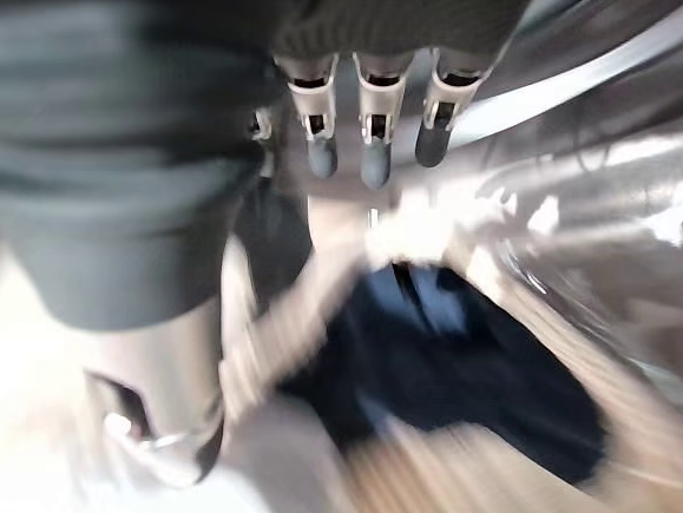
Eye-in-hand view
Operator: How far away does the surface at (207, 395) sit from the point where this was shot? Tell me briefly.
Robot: 12.8 centimeters or so.
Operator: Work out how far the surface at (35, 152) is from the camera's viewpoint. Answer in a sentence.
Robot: I'd say 5.8 centimeters.
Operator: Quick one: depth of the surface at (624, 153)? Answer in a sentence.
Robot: That's 31.1 centimeters.
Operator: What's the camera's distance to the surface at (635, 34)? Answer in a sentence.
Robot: It's 25.9 centimeters away.
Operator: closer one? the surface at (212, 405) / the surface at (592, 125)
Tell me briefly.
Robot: The surface at (212, 405), by the look of it.
